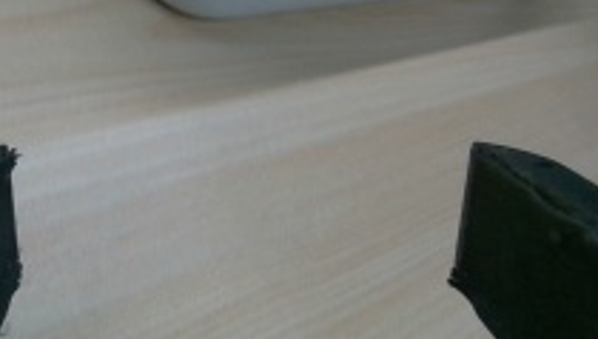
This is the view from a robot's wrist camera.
(1) Calculate the distance from the spot at pixel [297, 160] to the spot at pixel [92, 12].
[A] 3.4 in
[B] 1.5 in
Solution: A
(2) In terms of distance to the camera, which is greater: the spot at pixel [479, 81] or the spot at pixel [297, 160]?
[A] the spot at pixel [297, 160]
[B] the spot at pixel [479, 81]
Solution: B
(3) what depth is the spot at pixel [363, 329] at
[A] 17.1 in
[B] 7.9 in
Solution: B
(4) how far is the spot at pixel [479, 81] from the spot at pixel [81, 38] in real life
[A] 16.0 in
[B] 7.8 in
Solution: B
(5) Distance of the spot at pixel [81, 38] from the lens?
[A] 12.3 in
[B] 7.3 in
Solution: B
(6) Using depth, how far is the spot at pixel [214, 334] from the spot at pixel [15, 29]?
[A] 17.9 in
[B] 4.2 in
[C] 8.6 in
[D] 2.0 in
Solution: B
